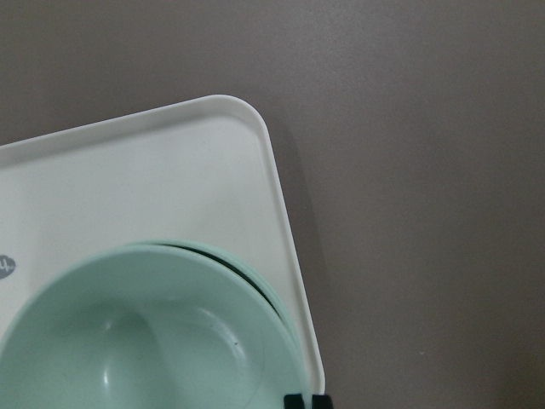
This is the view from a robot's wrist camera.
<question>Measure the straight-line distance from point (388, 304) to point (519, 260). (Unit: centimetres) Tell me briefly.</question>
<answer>Roughly 8.8 cm.</answer>
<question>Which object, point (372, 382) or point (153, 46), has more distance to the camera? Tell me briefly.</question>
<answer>Point (153, 46), I'd say.</answer>
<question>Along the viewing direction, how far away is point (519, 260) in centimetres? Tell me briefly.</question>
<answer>25.0 cm.</answer>
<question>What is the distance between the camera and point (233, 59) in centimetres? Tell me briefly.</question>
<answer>About 27.9 cm from the camera.</answer>
